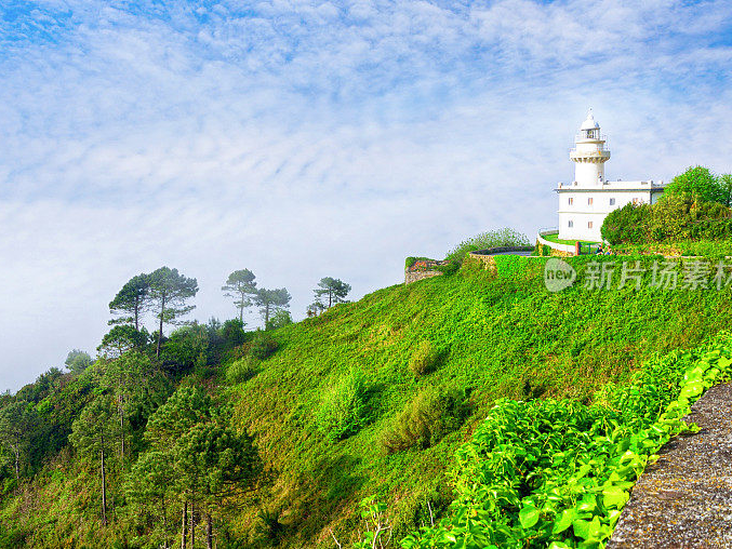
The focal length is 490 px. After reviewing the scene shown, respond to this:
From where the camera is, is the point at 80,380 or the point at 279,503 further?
the point at 80,380

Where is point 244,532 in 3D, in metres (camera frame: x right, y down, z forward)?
(-3.97, 8.46, 16.04)

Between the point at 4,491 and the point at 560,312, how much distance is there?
30244mm

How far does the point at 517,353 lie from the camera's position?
747 inches

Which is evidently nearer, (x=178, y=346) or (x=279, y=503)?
(x=279, y=503)

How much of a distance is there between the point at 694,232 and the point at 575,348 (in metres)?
12.6

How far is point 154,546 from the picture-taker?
663 inches

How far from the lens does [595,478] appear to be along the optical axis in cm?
365

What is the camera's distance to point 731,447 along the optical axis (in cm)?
415

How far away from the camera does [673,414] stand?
4.68 metres

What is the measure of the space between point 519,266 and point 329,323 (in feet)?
40.2

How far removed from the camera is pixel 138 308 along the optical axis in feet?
112

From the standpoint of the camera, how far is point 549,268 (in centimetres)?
2294

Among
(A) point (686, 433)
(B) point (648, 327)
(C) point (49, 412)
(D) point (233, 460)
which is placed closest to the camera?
(A) point (686, 433)

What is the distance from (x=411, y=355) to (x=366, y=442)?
5.62 m

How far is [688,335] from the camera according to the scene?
1640 cm

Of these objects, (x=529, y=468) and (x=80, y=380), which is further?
(x=80, y=380)

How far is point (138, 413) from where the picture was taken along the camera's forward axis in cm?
2531

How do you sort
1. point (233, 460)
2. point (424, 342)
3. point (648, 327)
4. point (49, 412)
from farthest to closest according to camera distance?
point (49, 412), point (424, 342), point (648, 327), point (233, 460)

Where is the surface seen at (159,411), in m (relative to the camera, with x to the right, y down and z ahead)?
(-7.23, 4.79, 17.04)

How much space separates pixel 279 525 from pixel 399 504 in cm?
481

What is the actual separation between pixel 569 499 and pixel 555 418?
225cm

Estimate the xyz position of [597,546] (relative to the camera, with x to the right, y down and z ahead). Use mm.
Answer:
(1320, 1556, 2859)
